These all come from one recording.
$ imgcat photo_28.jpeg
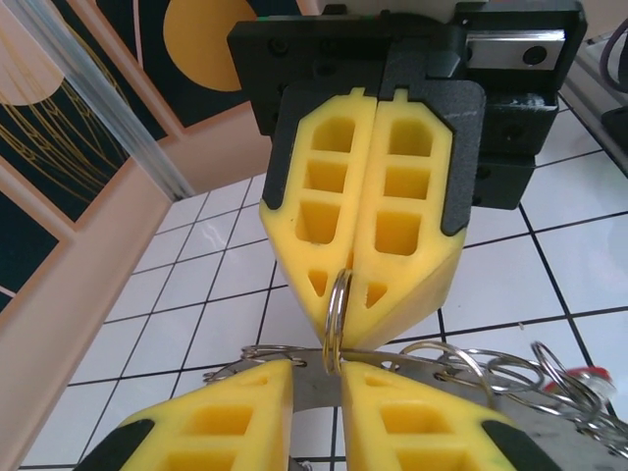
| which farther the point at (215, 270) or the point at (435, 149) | point at (215, 270) |
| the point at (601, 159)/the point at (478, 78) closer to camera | point at (478, 78) |
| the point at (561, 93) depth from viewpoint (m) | 0.519 |
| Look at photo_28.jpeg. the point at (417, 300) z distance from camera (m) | 0.094 |
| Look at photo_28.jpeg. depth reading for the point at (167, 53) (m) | 0.681 |
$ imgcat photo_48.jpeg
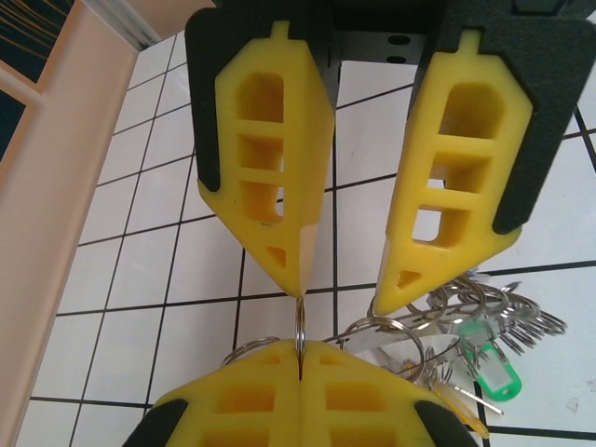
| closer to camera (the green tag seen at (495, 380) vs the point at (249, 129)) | point at (249, 129) |
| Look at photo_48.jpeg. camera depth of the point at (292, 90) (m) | 0.076 |
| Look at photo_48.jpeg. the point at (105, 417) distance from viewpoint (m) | 0.378 |
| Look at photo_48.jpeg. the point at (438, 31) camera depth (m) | 0.068 |
